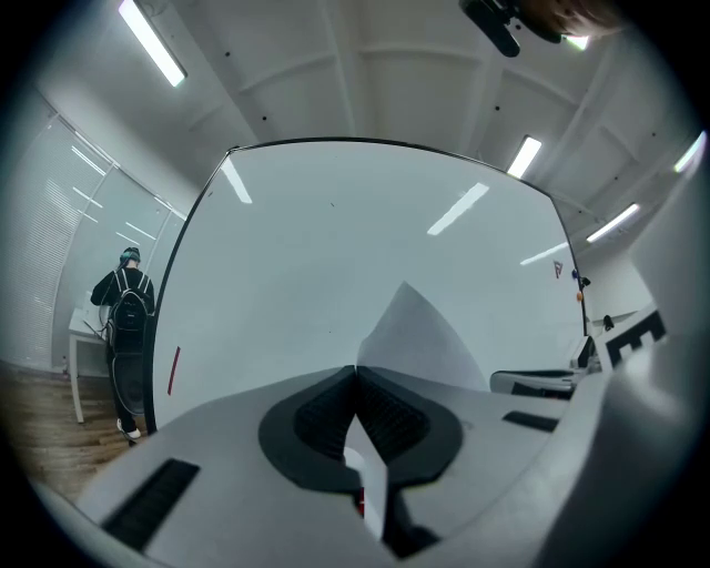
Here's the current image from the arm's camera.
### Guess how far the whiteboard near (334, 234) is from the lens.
12.4 inches

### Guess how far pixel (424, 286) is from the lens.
11.2 inches

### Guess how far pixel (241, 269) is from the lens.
11.8 inches

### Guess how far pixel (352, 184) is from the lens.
13.7 inches

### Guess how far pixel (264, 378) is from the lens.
9.6 inches

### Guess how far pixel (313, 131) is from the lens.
75.8 inches

